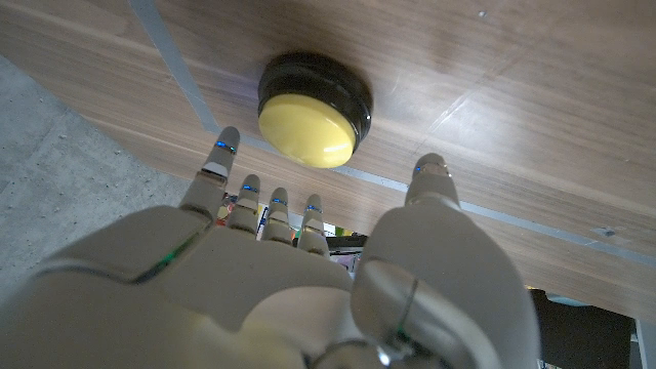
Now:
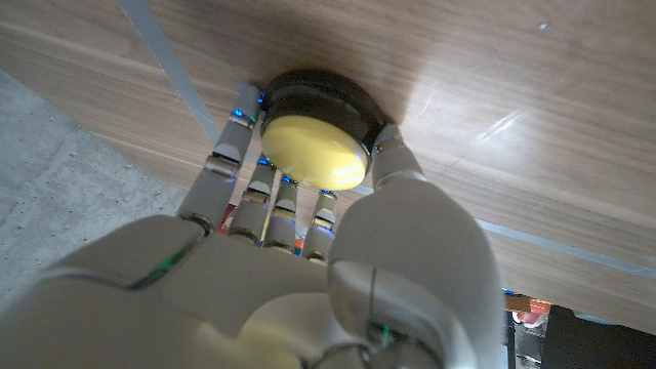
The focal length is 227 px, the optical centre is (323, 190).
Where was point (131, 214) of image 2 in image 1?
[121, 200]
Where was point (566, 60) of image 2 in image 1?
[503, 44]
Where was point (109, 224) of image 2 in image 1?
[99, 209]
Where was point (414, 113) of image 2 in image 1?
[387, 92]
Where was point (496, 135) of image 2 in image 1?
[457, 113]
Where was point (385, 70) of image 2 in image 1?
[359, 51]
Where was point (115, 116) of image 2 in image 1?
[107, 97]
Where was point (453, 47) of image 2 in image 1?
[413, 31]
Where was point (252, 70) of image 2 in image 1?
[243, 51]
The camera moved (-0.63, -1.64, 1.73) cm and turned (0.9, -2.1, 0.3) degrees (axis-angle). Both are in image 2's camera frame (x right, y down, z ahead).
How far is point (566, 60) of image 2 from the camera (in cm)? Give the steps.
Same point in image 1: (503, 44)
Lens distortion: small, but non-square pixels can throw off triangulation
Depth ≈ 9.1 cm
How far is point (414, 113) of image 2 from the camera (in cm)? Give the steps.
Same point in image 1: (387, 92)
Lens distortion: small, but non-square pixels can throw off triangulation
Depth ≈ 13.5 cm
